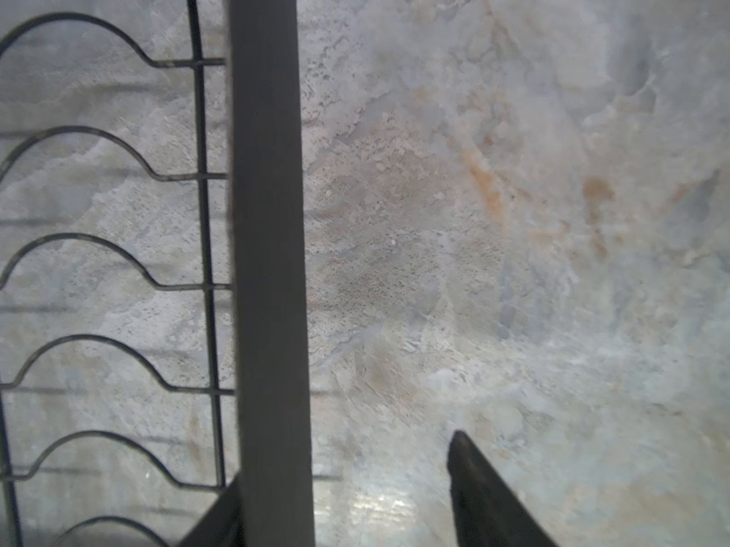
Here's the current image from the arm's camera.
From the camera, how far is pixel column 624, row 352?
Somewhere near 12.3 cm.
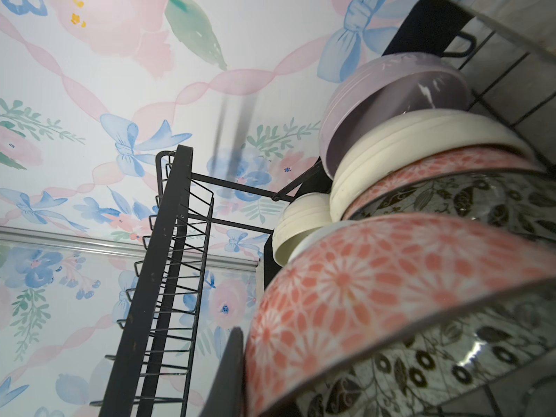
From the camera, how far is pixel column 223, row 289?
Somewhere near 74.3 cm.
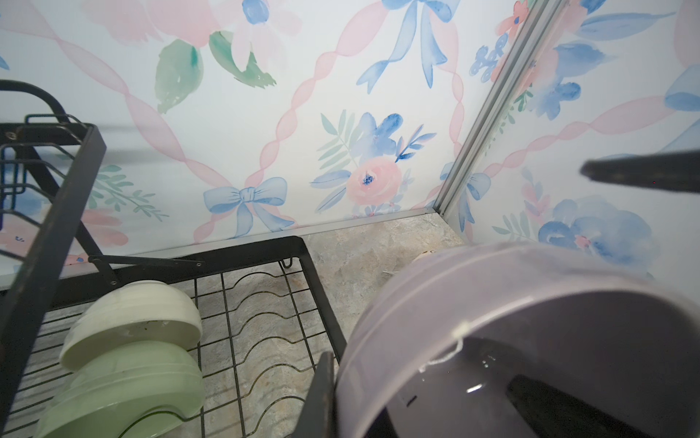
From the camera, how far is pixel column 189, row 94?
Somewhere near 32.1 cm.
